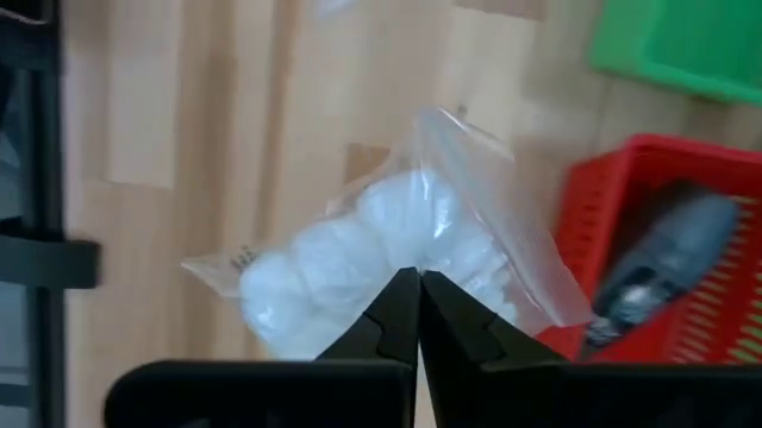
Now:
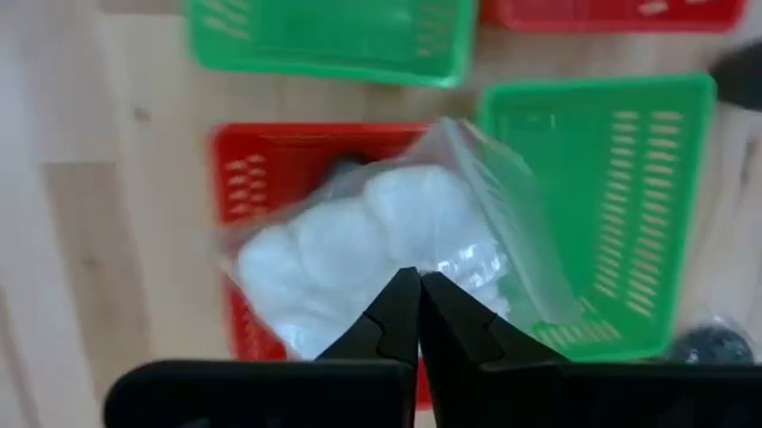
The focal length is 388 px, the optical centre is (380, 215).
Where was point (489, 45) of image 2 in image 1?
out of view
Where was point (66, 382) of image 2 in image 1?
hidden
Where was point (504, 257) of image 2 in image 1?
moved
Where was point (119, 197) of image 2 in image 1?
hidden
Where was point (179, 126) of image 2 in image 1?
[492, 126]
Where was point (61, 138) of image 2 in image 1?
[376, 120]
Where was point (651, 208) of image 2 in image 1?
out of view
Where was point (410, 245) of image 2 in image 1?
moved
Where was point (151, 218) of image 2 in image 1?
hidden
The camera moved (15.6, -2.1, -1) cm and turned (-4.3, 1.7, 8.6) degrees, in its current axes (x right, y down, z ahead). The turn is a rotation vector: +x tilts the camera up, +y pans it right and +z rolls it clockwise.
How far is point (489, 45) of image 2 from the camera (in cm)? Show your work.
Same point in image 1: out of view, so can't triangulate
Depth by eye ≈ 21.9 cm
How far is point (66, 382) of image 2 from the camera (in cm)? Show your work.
Same point in image 1: hidden, so can't triangulate
Depth by eye ≈ 24.3 cm
